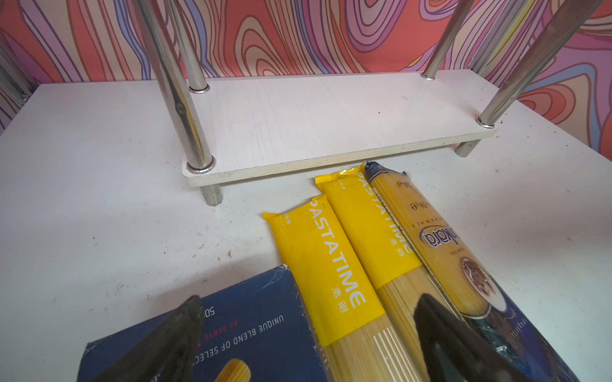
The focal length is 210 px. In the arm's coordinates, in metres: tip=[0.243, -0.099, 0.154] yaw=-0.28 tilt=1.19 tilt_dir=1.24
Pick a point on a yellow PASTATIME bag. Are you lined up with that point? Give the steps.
Yellow PASTATIME bag: at (341, 300)
Where the gripper would land if lowered vertically: (293, 340)
Offset right in the image ≈ 0.049 m
Offset up in the image ≈ 0.038 m
Image right, in the arm's axes = (cos(yaw), sin(yaw)) = (cos(-0.28), sin(-0.28)) = (0.961, -0.276)
Image up, in the arm's axes = (-sin(yaw), cos(yaw)) = (0.276, 0.961)
Move = offset right * image right + offset up * image up = 0.049 * (0.961, -0.276) + 0.038 * (0.276, 0.961) = (0.058, 0.023) m
Target = tip + move = (0.243, -0.099) + (0.058, 0.023) = (0.301, -0.076) m
Distance to move = sqrt(0.058^2 + 0.023^2) = 0.062 m
Lined up (within 0.02 m)? 0.062 >= 0.02, so no
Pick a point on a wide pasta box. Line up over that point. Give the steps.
Wide pasta box: at (256, 335)
Where the gripper would land if lowered vertically: (293, 340)
Offset right in the image ≈ -0.027 m
Offset up in the image ≈ 0.004 m
Image right, in the arm's axes = (cos(yaw), sin(yaw)) = (cos(-0.28), sin(-0.28)) = (0.961, -0.276)
Image up, in the arm's axes = (-sin(yaw), cos(yaw)) = (0.276, 0.961)
Move = offset right * image right + offset up * image up = -0.027 * (0.961, -0.276) + 0.004 * (0.276, 0.961) = (-0.025, 0.011) m
Target = tip + move = (0.243, -0.099) + (-0.025, 0.011) = (0.218, -0.088) m
Distance to move = sqrt((-0.025)^2 + 0.011^2) = 0.027 m
Already lined up (within 0.02 m)? 0.027 >= 0.02, so no
